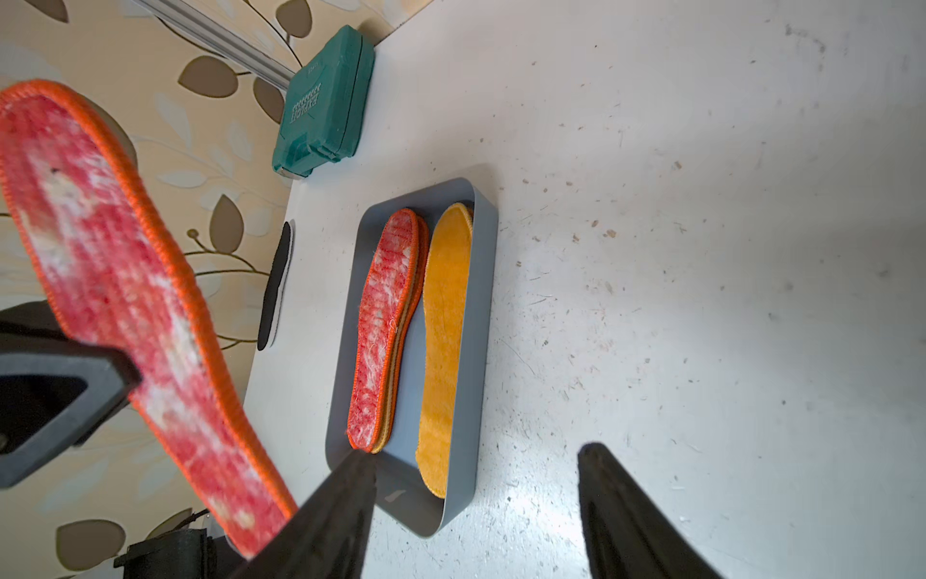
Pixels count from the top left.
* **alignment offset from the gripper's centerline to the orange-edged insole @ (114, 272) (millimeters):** 144 to the left; 34 up
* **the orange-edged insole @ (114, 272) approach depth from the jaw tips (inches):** 2
